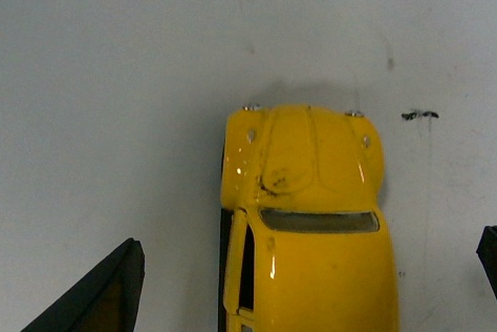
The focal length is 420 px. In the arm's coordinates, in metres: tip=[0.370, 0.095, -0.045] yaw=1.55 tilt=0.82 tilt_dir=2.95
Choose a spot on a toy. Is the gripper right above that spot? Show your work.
Toy: pixel (307, 249)
Where the gripper would land: (293, 241)
Offset right in the image ~ 0.002 m
Offset up in the image ~ -0.002 m
Image right, in the arm's axes = (cos(yaw), sin(yaw)) = (cos(1.55), sin(1.55)) = (0.021, 1.000)
Image up, in the arm's axes = (-sin(yaw), cos(yaw)) = (-1.000, 0.021)
Move = offset right * image right + offset up * image up = 0.002 * (0.021, 1.000) + (-0.002) * (-1.000, 0.021) = (0.002, 0.002) m
Goal = tip + move = (0.370, 0.095) + (0.002, 0.002) = (0.372, 0.097) m
Distance to move = sqrt(0.002**2 + 0.002**2) = 0.003 m
Lined up (within 0.02 m)? 0.003 < 0.02, so yes
